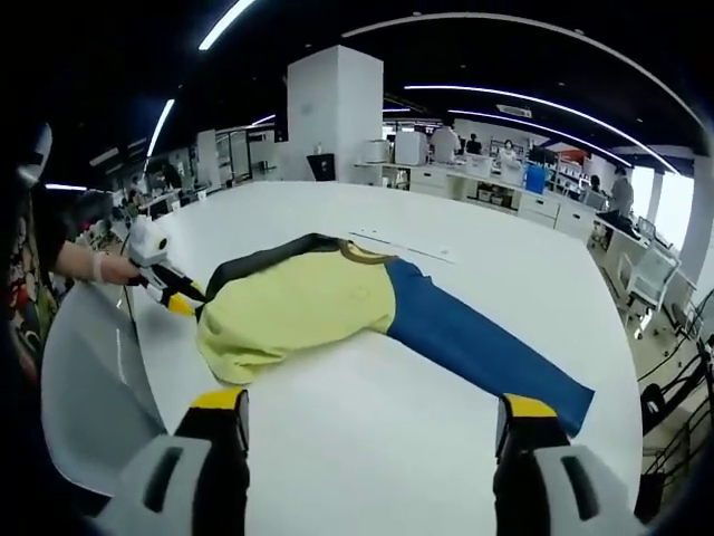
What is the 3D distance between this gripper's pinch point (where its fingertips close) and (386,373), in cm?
14.0

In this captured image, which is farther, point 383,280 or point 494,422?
point 383,280

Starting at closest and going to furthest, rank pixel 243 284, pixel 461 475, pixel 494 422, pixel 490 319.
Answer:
pixel 461 475 < pixel 494 422 < pixel 490 319 < pixel 243 284

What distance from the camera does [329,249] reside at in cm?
52.6

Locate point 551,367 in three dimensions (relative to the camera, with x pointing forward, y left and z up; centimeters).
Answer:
(23.6, -25.2, -11.5)

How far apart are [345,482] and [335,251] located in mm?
445

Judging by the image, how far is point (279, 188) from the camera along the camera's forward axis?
51.63 inches

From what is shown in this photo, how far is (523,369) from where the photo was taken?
0.24 meters

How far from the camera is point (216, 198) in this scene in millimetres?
1331

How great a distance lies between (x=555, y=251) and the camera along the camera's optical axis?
1.832 ft

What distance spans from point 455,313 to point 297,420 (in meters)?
0.26

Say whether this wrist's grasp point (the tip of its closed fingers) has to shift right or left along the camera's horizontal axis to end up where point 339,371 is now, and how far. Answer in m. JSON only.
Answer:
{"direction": "left", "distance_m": 0.044}

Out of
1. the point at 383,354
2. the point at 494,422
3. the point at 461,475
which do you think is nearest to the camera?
the point at 461,475

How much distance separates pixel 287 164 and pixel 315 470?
3711mm

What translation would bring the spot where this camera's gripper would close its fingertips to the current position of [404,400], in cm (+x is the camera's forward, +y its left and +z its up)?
(10.0, -2.8, -6.8)

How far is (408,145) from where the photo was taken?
2.20m

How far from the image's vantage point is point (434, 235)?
613 millimetres

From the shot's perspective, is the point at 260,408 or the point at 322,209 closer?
the point at 260,408

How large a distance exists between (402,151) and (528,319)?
2.47 meters

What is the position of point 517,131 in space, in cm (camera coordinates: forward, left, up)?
(444.3, -406.9, 418.8)

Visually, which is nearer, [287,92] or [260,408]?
[260,408]

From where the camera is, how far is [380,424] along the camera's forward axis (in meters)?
0.20

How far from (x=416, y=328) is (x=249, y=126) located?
694.2 centimetres

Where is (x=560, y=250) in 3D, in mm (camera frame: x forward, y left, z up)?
(572, -626, 110)

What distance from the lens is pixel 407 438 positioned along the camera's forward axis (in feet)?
0.62

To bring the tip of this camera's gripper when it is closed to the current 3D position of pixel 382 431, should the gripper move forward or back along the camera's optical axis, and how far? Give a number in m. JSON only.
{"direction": "forward", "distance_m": 0.070}

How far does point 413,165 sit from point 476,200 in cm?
262.9
